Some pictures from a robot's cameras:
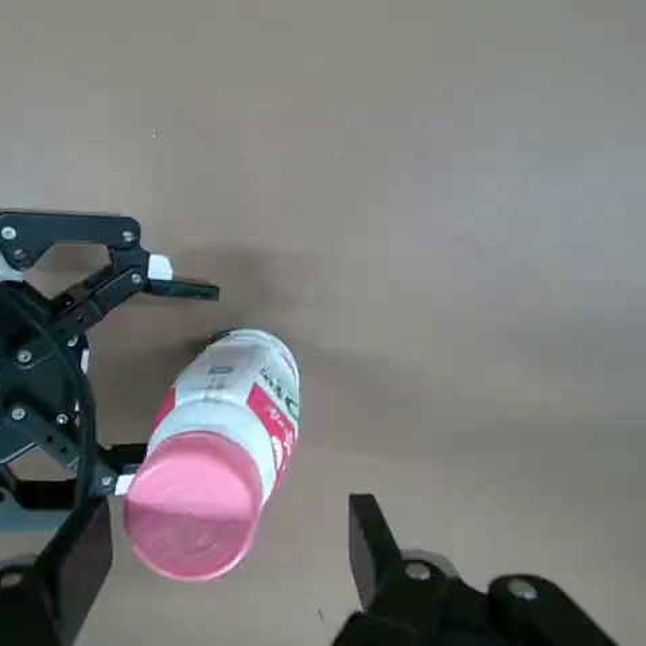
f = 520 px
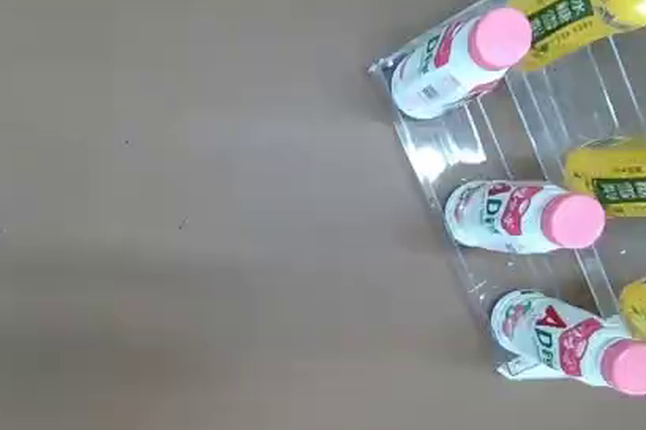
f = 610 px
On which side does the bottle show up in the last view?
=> right
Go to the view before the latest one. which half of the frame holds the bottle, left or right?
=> left
